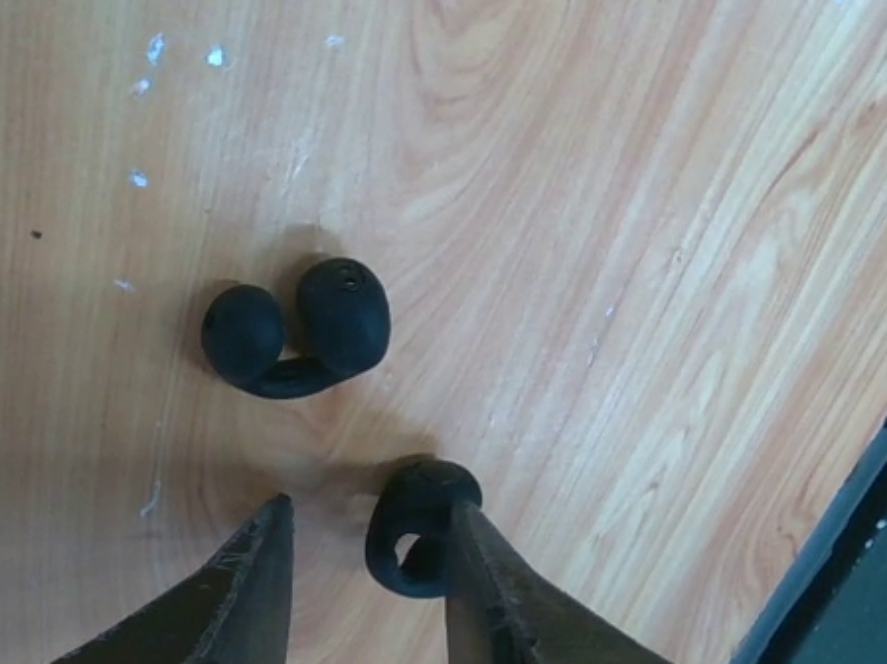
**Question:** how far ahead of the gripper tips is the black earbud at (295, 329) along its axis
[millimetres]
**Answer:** 13 millimetres

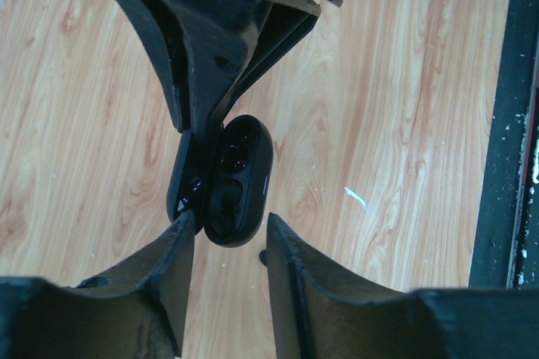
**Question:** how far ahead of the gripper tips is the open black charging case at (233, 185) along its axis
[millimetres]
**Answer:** 17 millimetres

